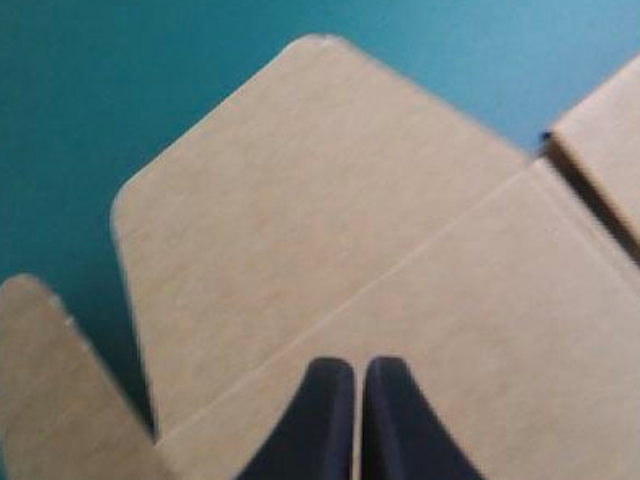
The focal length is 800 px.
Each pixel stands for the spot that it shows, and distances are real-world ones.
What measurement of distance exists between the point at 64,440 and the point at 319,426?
30.8 centimetres

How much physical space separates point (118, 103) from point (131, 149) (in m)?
0.027

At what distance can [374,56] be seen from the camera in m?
0.403

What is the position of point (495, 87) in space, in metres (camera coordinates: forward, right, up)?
(0.387, 0.085, 0.074)

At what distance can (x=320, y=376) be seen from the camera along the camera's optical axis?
0.363ft

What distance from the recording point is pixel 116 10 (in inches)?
17.18

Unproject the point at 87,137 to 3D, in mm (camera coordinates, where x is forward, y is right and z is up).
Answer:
(421, -120, 53)

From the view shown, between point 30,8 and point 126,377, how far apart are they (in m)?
0.212

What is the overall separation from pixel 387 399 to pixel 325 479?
0.065ft

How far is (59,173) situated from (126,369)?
109 millimetres

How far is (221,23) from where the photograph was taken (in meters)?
0.423

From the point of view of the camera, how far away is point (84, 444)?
1.217 ft

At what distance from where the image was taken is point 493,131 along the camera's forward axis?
382 millimetres

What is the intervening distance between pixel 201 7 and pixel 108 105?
7.1cm

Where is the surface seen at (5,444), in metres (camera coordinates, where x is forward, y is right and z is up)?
(0.382, -0.143, -0.093)

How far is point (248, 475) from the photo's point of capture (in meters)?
0.087

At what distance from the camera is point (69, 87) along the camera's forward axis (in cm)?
43.0

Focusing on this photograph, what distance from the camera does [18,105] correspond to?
1.419ft
